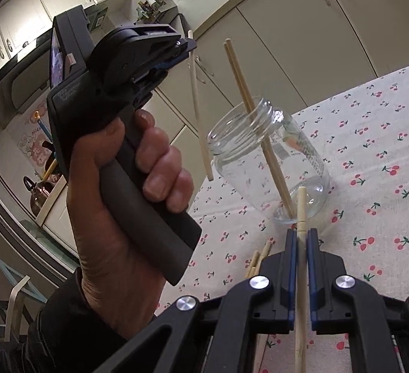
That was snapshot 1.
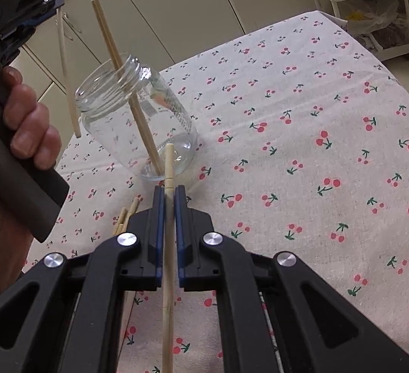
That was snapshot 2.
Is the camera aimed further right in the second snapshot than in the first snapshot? yes
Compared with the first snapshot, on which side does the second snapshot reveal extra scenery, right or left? right
